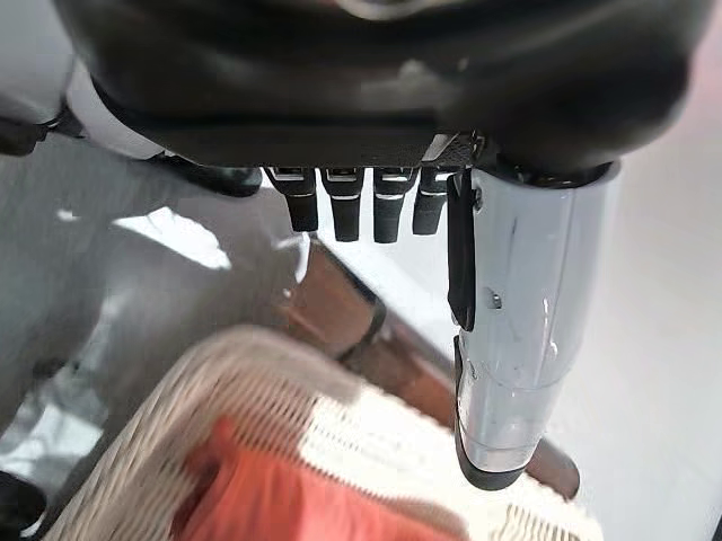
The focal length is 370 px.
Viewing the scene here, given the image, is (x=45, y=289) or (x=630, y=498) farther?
(x=630, y=498)

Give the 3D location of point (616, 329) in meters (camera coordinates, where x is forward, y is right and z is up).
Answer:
(1.015, 0.683, -0.182)

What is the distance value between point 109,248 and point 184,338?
0.15 m

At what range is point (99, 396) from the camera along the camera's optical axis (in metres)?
0.48

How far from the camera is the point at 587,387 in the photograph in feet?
3.17

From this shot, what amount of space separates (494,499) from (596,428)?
0.95 metres

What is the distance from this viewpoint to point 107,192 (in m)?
0.48

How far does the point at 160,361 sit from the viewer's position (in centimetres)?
50.6

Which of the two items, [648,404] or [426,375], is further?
[648,404]

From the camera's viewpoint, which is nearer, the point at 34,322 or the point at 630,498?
the point at 34,322

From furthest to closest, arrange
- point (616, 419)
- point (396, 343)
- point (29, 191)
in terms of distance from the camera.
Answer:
point (616, 419) > point (29, 191) > point (396, 343)

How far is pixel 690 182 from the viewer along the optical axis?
114.6 centimetres

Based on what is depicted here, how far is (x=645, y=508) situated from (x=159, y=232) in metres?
1.48

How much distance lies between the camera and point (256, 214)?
1.832 ft

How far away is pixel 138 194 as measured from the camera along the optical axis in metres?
0.49

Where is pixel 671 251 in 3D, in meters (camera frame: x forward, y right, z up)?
(1.114, 0.920, 0.037)

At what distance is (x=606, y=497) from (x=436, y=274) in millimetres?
875

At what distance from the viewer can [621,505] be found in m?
1.04

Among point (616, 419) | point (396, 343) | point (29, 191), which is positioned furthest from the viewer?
point (616, 419)

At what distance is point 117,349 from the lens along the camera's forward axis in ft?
1.59

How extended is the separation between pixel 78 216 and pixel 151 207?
0.08m

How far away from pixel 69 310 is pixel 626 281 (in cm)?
123.9

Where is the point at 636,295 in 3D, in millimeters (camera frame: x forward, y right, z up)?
(1051, 766, -91)
